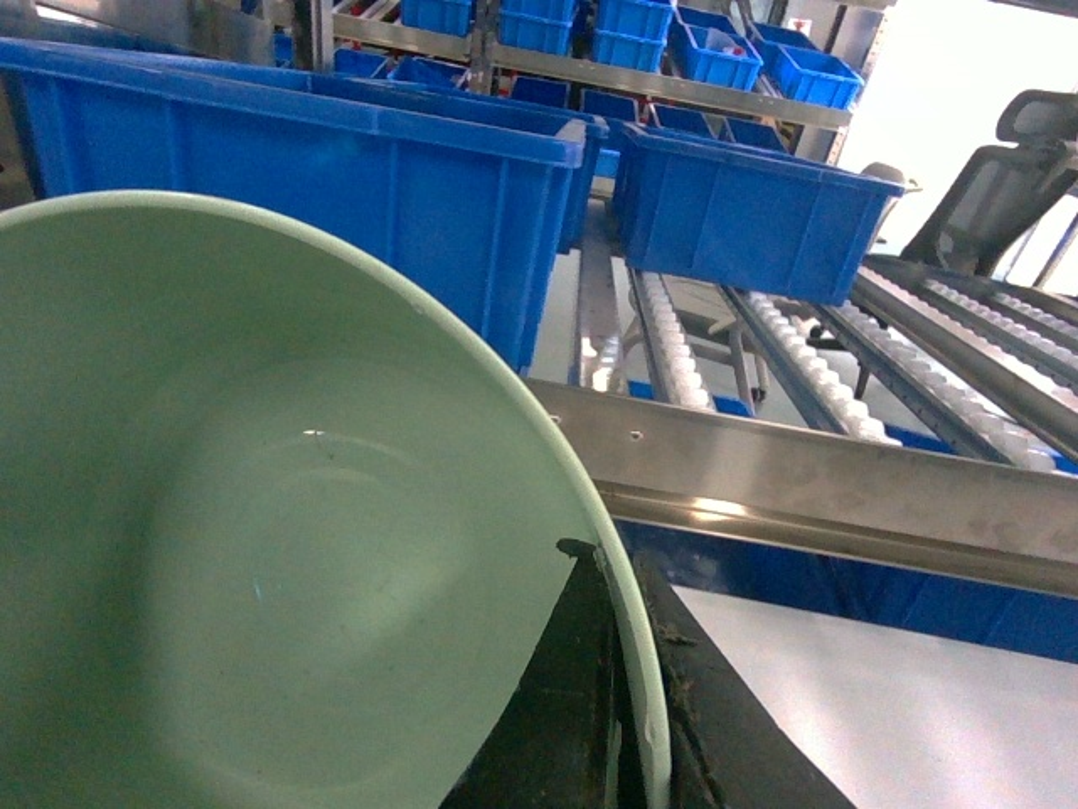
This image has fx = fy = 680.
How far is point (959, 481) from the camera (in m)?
0.484
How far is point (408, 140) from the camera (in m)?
0.394
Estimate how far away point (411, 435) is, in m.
0.112
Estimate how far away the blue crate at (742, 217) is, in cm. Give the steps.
Physical span ~ 35.4 cm
Opposite edges: (616, 192), (870, 243)
Span in the image = sqrt((870 - 616)**2 + (243 - 192)**2) = 259 px
Distance from the camera = focal length * physical span / span in the image = 680 * 35.4 / 259 = 92.9 cm
